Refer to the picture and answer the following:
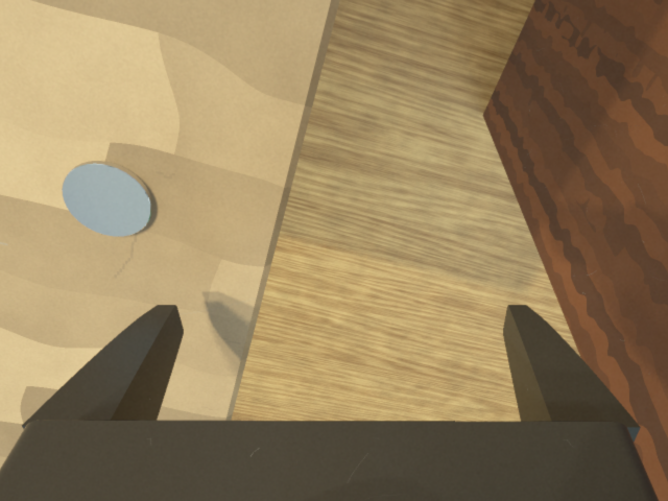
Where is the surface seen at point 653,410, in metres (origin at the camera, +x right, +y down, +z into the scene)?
(0.278, 0.139, 0.464)

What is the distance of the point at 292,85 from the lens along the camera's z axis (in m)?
0.138

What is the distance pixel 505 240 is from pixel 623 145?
2.274 ft

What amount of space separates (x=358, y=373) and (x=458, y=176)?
2.217ft

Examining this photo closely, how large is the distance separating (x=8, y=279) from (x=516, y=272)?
1282 millimetres

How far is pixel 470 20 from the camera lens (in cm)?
99.3

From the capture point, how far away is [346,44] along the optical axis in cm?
103.3

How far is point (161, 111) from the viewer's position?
0.144m

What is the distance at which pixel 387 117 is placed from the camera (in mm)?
1115

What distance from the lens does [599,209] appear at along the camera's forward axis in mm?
617

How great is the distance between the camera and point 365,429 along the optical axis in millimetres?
106

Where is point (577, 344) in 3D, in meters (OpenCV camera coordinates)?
(0.270, 0.105, 0.598)

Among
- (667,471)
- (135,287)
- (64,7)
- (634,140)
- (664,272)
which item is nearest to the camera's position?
(64,7)

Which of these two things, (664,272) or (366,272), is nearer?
(664,272)

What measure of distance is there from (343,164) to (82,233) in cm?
103.5

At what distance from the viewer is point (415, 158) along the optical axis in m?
1.166

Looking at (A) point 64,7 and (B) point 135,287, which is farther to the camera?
(B) point 135,287
